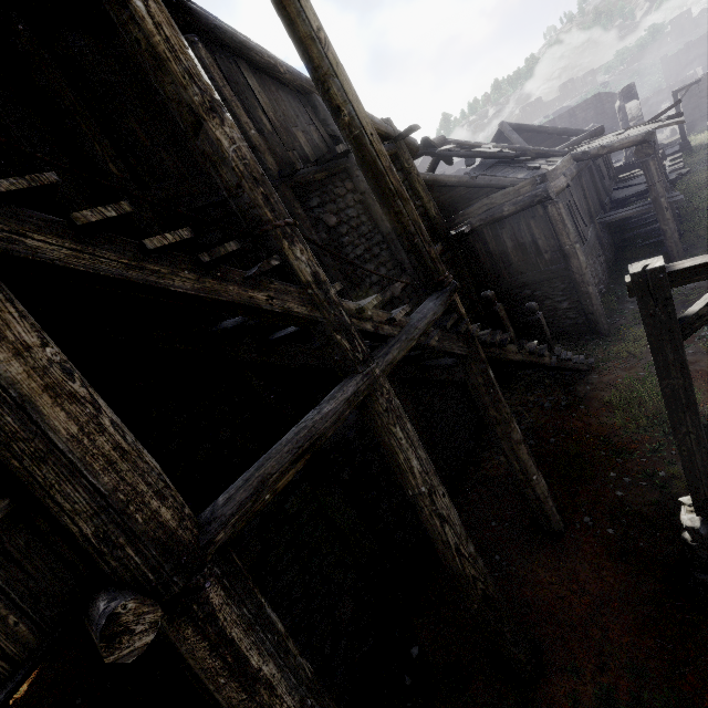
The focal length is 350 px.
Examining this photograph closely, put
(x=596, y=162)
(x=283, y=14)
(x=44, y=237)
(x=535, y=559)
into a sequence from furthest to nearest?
(x=596, y=162) > (x=535, y=559) > (x=283, y=14) > (x=44, y=237)

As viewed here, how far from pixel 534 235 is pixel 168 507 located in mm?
12599

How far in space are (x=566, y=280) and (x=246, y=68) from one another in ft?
35.0

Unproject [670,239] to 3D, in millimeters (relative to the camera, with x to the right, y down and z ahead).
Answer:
(12017, -4341, 13422)

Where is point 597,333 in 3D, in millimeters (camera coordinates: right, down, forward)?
(7973, -669, 11570)

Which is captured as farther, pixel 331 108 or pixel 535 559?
pixel 535 559

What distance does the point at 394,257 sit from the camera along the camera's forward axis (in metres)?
8.32

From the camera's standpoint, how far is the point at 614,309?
41.3ft

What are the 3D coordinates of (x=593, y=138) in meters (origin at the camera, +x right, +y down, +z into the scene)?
(10.41, -9.35, 15.39)

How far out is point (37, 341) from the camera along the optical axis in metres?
2.00

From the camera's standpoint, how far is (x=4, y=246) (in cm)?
203

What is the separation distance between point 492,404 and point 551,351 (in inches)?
143

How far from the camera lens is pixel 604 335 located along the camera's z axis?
1141cm

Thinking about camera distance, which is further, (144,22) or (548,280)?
(548,280)

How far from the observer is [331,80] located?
4449 mm

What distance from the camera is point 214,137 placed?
3064mm

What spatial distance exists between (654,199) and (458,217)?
7470mm

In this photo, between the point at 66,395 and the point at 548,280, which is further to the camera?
the point at 548,280

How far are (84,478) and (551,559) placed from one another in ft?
23.6

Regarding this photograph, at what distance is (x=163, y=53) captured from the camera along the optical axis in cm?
287

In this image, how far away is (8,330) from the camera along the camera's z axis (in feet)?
6.23

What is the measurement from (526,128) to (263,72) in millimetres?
20918

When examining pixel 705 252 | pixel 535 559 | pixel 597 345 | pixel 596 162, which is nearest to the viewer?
pixel 535 559
